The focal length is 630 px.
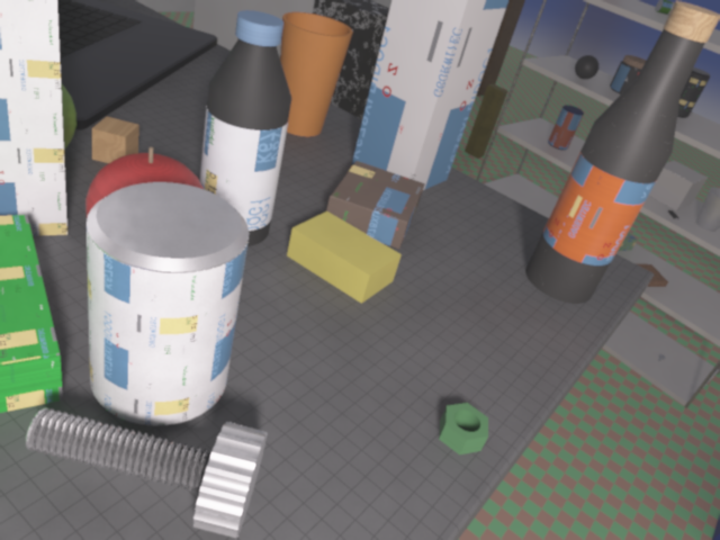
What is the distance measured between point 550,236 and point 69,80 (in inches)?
19.03

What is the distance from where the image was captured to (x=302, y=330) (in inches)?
16.66

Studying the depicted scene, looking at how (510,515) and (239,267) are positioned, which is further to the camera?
(510,515)

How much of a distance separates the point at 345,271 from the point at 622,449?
139.3 centimetres

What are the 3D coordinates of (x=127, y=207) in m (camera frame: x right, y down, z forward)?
(-0.110, -0.029, 0.298)

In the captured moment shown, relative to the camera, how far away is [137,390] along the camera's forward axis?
315mm

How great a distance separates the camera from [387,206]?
532 millimetres

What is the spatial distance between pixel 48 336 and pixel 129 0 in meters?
0.746

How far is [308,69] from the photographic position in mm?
623

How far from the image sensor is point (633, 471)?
1.538 m

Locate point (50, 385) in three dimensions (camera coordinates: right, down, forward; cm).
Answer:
(-15.9, 5.9, 32.5)

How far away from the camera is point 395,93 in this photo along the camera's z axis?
580 mm

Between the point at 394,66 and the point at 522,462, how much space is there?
3.816 feet

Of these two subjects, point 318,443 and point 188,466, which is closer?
point 188,466

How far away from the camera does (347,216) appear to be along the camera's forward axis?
0.529m

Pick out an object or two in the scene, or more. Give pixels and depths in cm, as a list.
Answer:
- cup (312,66): 62.2 cm
- can (162,299): 28.2 cm
- nut (467,421): 38.2 cm
- bottle (248,123): 42.4 cm

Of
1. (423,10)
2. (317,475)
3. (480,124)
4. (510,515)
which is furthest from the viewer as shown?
(480,124)

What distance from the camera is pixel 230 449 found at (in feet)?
0.914
